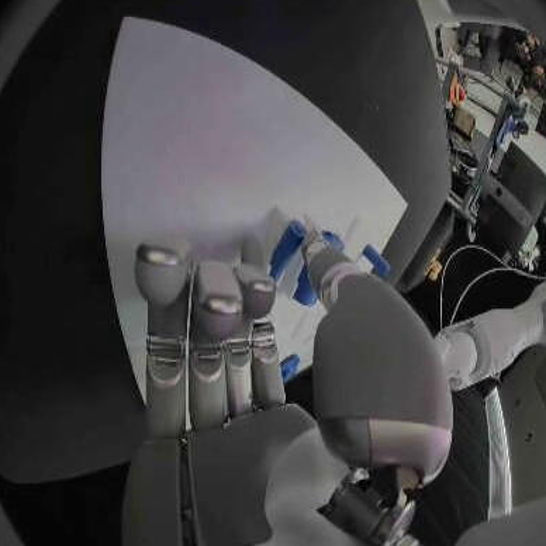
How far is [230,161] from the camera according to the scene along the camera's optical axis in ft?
0.343

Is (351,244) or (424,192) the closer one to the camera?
(351,244)

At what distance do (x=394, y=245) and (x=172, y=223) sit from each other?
41.0 centimetres

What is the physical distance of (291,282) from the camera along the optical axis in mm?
200

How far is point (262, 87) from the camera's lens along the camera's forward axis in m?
0.090

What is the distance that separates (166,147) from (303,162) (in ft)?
0.301

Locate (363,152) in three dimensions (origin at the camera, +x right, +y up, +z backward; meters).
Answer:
(0.086, 0.095, -0.159)

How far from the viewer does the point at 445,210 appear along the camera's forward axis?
3.062 feet

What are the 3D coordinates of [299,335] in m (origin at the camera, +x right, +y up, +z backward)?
(0.042, -0.081, -0.296)

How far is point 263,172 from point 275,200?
2.1cm

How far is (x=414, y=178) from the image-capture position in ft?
0.820

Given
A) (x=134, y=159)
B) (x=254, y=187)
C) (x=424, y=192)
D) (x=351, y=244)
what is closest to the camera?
(x=134, y=159)

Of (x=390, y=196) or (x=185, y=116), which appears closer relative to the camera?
(x=185, y=116)

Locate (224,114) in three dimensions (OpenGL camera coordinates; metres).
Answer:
(-0.026, 0.069, -0.089)

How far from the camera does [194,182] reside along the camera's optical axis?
0.327 ft

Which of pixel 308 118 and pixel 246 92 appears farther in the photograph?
pixel 308 118

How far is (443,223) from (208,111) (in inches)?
59.14

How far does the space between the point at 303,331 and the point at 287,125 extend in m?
0.242

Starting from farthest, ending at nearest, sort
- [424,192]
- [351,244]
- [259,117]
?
[424,192] → [351,244] → [259,117]

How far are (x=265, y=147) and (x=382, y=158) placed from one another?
15.0 cm

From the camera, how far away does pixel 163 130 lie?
0.076 meters

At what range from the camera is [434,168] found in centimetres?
27.9

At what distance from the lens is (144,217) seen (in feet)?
0.302
